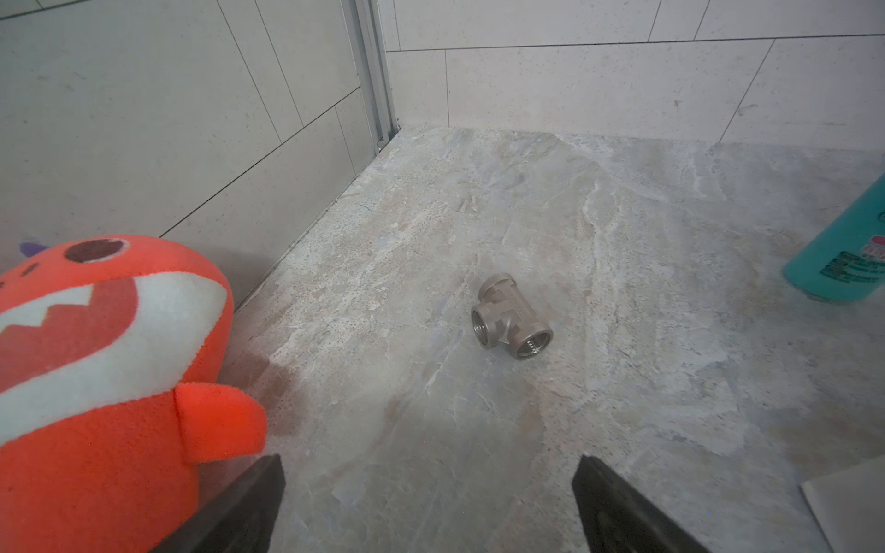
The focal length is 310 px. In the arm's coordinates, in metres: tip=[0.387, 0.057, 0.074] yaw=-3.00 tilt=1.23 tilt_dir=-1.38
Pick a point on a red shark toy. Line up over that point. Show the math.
Red shark toy: at (118, 308)
Where the gripper would land: (444, 513)
Error right in the picture ≈ -0.129 m
Error up in the picture ≈ 0.057 m
Picture right, in the arm's axes = (cos(yaw), sin(yaw)) = (cos(-3.00), sin(-3.00)) = (-0.990, -0.141)
Picture up, in the arm's axes = (-sin(yaw), cos(yaw)) = (0.141, -0.990)
Move = error right * picture right + error up * picture up = -0.129 * (-0.990, -0.141) + 0.057 * (0.141, -0.990) = (0.136, -0.038) m
Goal = tip + move = (0.387, 0.057) + (0.136, -0.038) = (0.523, 0.019) m
Length of the move = sqrt(0.136^2 + (-0.038)^2) = 0.141 m
Lined up before the move (within 0.02 m)? 0.141 >= 0.02, so no
